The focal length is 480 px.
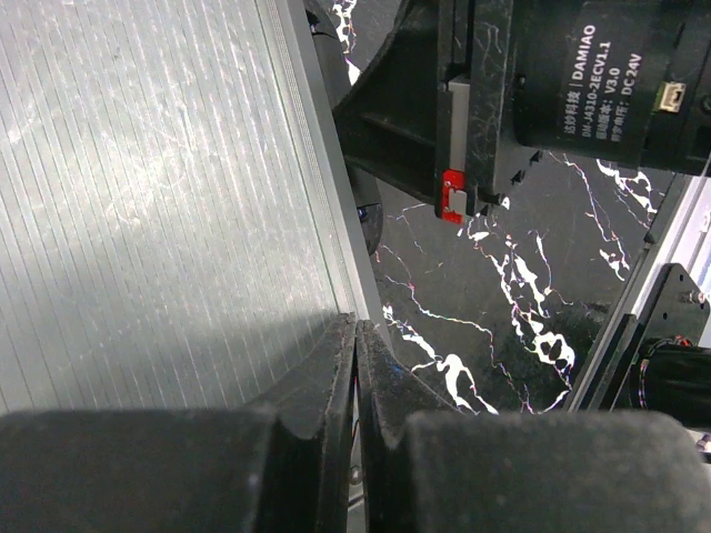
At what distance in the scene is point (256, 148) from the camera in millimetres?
140

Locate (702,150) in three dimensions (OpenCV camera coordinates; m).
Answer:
(0.092, -0.031, 0.125)

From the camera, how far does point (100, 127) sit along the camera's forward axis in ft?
0.398

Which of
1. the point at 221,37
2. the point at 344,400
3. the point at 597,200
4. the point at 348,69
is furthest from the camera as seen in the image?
the point at 597,200

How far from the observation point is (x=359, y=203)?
24.2cm

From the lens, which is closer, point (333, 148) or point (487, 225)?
point (333, 148)

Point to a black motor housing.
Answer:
(610, 67)

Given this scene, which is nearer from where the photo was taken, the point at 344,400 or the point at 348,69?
the point at 344,400

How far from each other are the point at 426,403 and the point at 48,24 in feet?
0.409

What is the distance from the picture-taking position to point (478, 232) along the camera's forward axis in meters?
0.308

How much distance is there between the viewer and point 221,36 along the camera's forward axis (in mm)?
136

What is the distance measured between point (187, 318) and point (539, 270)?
268 mm

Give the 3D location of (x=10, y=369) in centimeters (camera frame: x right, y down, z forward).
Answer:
(-8.0, 2.4, 11.0)

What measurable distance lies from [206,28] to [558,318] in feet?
0.974

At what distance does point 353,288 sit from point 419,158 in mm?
70

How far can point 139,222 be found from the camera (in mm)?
124

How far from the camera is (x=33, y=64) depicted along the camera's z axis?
4.54 inches

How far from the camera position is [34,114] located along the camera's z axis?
11.5cm
